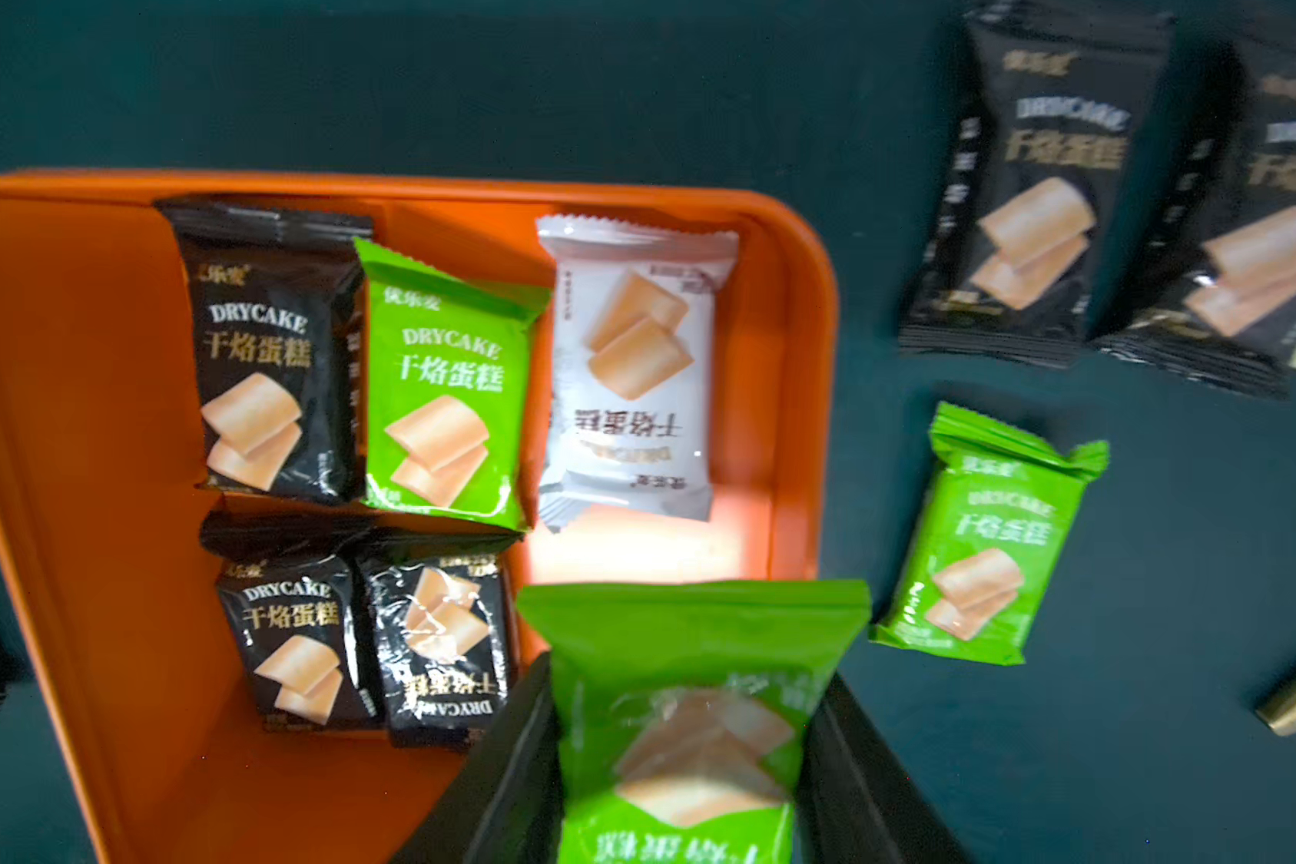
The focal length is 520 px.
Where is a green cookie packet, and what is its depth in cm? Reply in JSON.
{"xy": [449, 331], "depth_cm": 14.8}
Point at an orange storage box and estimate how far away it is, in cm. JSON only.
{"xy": [50, 263], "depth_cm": 12.0}
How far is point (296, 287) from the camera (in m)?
0.145
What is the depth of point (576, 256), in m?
0.142
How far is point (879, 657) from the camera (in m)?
0.191
